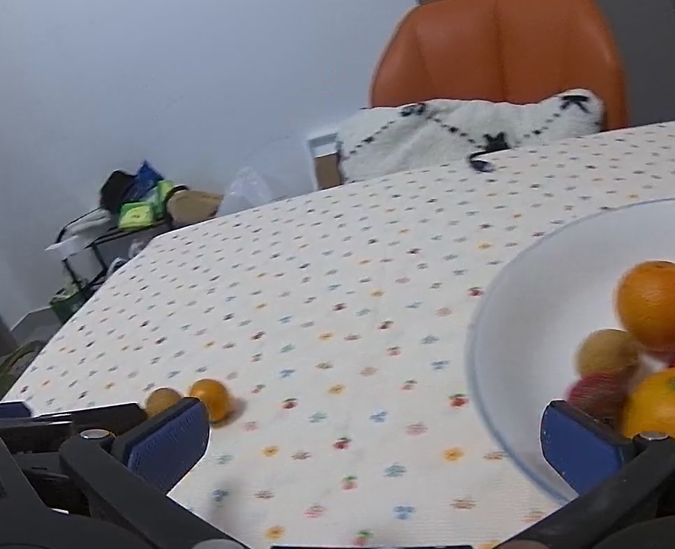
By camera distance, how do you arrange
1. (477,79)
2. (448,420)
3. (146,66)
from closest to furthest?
1. (448,420)
2. (477,79)
3. (146,66)

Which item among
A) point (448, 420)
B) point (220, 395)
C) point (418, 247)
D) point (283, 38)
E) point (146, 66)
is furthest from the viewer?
point (146, 66)

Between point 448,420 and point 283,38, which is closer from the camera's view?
point 448,420

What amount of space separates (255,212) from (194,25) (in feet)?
4.615

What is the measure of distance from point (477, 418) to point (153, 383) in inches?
8.52

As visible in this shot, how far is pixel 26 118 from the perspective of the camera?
6.329 ft

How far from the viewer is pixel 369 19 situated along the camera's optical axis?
60.97 inches

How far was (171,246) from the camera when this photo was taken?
567 mm

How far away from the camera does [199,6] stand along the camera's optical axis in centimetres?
160.6

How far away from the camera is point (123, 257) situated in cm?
196.5

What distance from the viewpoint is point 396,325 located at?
0.299 meters

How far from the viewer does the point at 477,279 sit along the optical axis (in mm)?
312

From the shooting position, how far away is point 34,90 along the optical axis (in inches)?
73.12

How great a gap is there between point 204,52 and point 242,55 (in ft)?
0.479

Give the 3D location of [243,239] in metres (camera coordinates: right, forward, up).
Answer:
(-0.093, 0.510, 0.035)

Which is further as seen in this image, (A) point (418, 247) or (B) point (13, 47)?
(B) point (13, 47)

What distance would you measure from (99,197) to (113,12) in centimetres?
78.5

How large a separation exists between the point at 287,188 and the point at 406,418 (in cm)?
162.9

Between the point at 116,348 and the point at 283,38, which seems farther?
the point at 283,38

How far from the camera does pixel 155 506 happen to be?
6.7 cm

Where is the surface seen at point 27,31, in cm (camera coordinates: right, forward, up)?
(-131.0, 172.4, 100.3)

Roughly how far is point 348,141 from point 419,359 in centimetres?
72.2

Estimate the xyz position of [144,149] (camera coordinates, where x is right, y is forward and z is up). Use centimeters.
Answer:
(-76.6, 192.1, 48.8)
